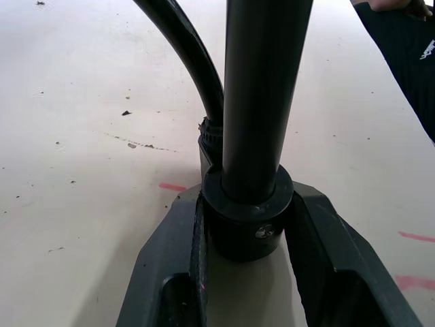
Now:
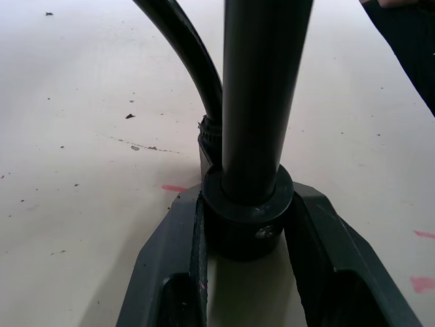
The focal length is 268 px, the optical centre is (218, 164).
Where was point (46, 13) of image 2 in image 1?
[37, 3]
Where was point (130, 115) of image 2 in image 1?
[127, 112]
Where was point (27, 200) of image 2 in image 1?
[23, 196]
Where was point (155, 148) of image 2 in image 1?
[152, 146]
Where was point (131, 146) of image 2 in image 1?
[128, 144]
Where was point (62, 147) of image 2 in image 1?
[57, 143]
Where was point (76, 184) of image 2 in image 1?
[72, 181]
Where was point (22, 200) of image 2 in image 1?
[18, 196]
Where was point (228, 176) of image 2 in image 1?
on the gripper
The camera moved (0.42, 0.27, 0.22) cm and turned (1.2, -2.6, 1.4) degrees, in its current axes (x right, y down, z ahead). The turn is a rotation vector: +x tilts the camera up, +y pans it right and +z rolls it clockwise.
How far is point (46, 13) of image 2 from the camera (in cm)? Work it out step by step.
Match in image 1: (37, 3)
Lens distortion: small
Corrected for the turn = (37, 3) rotated by (-1.2, 2.6, -1.4) degrees = (53, 19)
Shift in x = 53 - 46 = 7 px, too small to triangulate
Depth by eye ≈ 22.8 cm
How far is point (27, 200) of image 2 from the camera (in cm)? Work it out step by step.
Match in image 1: (23, 196)
Lens distortion: small
Corrected for the turn = (23, 196) rotated by (-1.2, 2.6, -1.4) degrees = (41, 205)
Shift in x = 41 - 27 = 14 px
Pixels from centre = 41 - 218 = -177 px
Depth = (focal length × move right - pixels from centre × move ahead) / shift = (268 × 0.42 - (-177) × 0.22) / 14 = (112.56 - (-38.94)) / 14 = 151.5 / 14 = 10.8 cm
